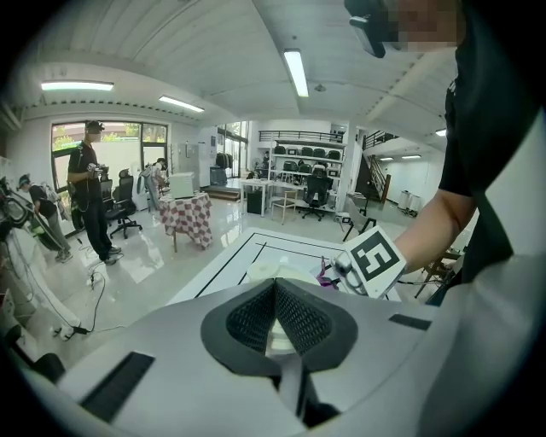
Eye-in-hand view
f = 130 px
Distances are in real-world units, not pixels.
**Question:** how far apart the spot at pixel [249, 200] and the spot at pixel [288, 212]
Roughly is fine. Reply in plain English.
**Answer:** Somewhere around 4 ft.

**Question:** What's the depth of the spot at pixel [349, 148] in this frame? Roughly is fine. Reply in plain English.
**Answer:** That's 11 ft.

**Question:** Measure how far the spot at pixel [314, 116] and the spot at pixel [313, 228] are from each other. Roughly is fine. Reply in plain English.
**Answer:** It's about 12 ft.

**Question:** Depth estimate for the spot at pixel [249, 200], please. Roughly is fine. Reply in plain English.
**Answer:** Depth: 11 ft.

